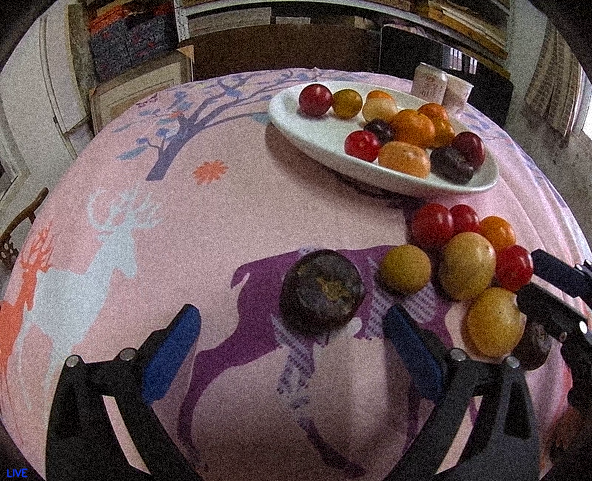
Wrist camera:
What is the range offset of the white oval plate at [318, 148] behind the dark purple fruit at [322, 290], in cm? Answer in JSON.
{"estimate_cm": 4.2}
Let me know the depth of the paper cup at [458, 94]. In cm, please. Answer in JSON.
{"estimate_cm": 27.5}
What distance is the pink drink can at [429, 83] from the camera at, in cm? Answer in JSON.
{"estimate_cm": 27.1}
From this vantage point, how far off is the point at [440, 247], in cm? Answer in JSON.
{"estimate_cm": 12.4}
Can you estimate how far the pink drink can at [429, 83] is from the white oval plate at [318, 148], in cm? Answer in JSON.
{"estimate_cm": 33.9}
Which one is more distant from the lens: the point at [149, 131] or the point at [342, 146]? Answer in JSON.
{"estimate": "point at [149, 131]"}
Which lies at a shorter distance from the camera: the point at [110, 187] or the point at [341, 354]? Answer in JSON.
{"estimate": "point at [341, 354]"}
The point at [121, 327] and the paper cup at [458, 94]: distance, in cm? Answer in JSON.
{"estimate_cm": 56.8}
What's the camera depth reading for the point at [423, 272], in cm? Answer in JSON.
{"estimate_cm": 10.5}
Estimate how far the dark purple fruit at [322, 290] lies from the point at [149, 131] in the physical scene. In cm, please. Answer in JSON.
{"estimate_cm": 32.6}
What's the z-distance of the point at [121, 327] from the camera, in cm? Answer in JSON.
{"estimate_cm": 10.3}
